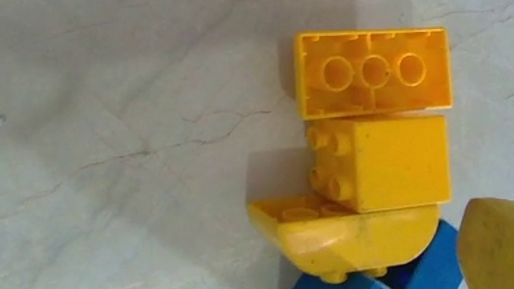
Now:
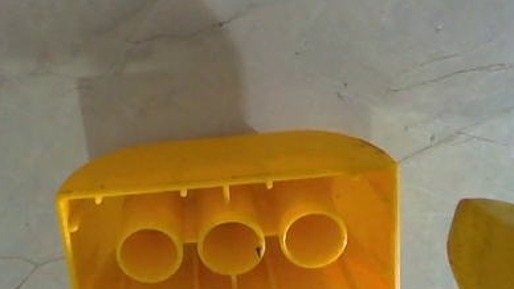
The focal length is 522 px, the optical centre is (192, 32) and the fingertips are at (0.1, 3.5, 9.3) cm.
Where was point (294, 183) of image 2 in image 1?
[403, 35]
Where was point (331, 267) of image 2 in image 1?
[420, 86]
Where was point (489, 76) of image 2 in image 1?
[464, 16]
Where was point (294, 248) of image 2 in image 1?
[403, 74]
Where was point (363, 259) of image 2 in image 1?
[433, 82]
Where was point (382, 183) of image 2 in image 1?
[439, 39]
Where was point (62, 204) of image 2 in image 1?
[300, 39]
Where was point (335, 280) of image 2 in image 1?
[422, 94]
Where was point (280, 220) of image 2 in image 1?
[396, 57]
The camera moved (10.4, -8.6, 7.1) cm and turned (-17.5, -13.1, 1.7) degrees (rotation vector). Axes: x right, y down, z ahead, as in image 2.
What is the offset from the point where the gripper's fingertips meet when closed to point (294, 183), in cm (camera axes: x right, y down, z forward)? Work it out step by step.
In image 1: (403, 35)
Lens distortion: small
Corrected for the turn = (403, 35) rotated by (17.5, 13.1, -1.7) degrees = (574, -151)
Shift in y = -151 - 183 = -334 px
Pixels from centre = -151 - 32 = -183 px
Depth = (focal length · move down - pixels from centre · move ahead) / shift = (522 · (-8.6) - (-183) · 7.1) / (-334) = (-4489.2 - (-1299.3)) / (-334) = -3189.9 / (-334) = 9.6 cm
Right of the camera = (x - centre x) · depth / focal length = (294 - 192) · 9.6 / 522 = 1.9 cm
Down from the camera = (y - centre y) · depth / focal length = (183 - 32) · 9.6 / 522 = 2.8 cm
From the fingertips = (right, down, depth) - fingertips = (1.9, 2.8, 9.6) - (0.1, 3.5, 9.3) = (1.8, -0.7, 0.3) cm
Between the fingers? maybe
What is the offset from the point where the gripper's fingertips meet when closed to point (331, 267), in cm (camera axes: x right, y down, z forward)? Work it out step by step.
In image 1: (420, 86)
Lens distortion: small
Corrected for the turn = (420, 86) rotated by (17.5, 13.1, -1.7) degrees = (587, -90)
Shift in y = -90 - 267 = -357 px
Pixels from centre = -90 - 32 = -122 px
Depth = (focal length · move down - pixels from centre · move ahead) / shift = (522 · (-8.6) - (-122) · 7.1) / (-357) = (-4489.2 - (-866.2)) / (-357) = -3623 / (-357) = 10.1 cm
Right of the camera = (x - centre x) · depth / focal length = (331 - 192) · 10.1 / 522 = 2.7 cm
Down from the camera = (y - centre y) · depth / focal length = (267 - 32) · 10.1 / 522 = 4.5 cm
From the fingertips = (right, down, depth) - fingertips = (2.7, 4.5, 10.1) - (0.1, 3.5, 9.3) = (2.6, 1.0, 0.8) cm
Between the fingers? maybe
